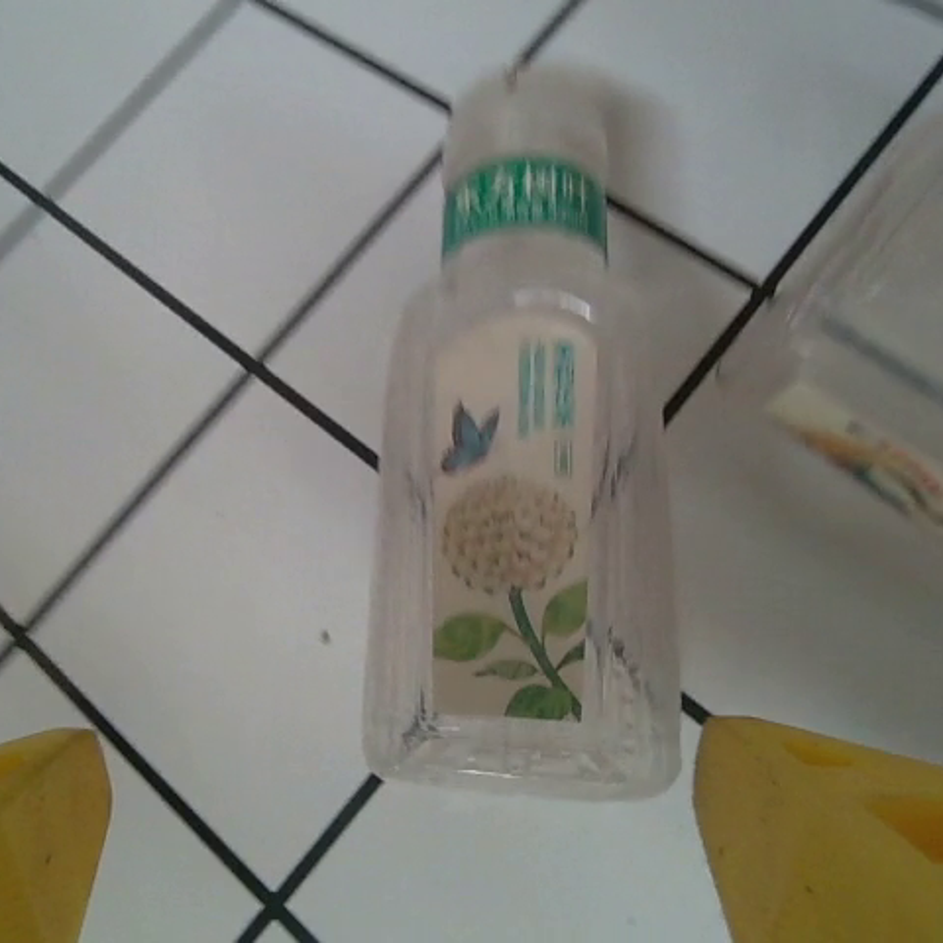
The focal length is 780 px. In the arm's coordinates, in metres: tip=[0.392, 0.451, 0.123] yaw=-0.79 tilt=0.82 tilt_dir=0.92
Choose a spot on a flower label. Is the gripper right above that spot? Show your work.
Flower label: at (529, 531)
Going straight down, the gripper lands at: (437, 762)
Error right in the image ≈ 0.019 m
Error up in the image ≈ 0.039 m
Image right, in the arm's axes = (cos(yaw), sin(yaw)) = (cos(-0.79), sin(-0.79)) = (0.704, -0.710)
Image up, in the arm's axes = (-sin(yaw), cos(yaw)) = (0.710, 0.704)
Move = error right * image right + error up * image up = 0.019 * (0.704, -0.710) + 0.039 * (0.710, 0.704) = (0.041, 0.014) m
Target = tip + move = (0.392, 0.451) + (0.041, 0.014) = (0.433, 0.465) m
Distance to move = sqrt(0.041^2 + 0.014^2) = 0.043 m
Lined up (within 0.02 m)? 0.043 >= 0.02, so no
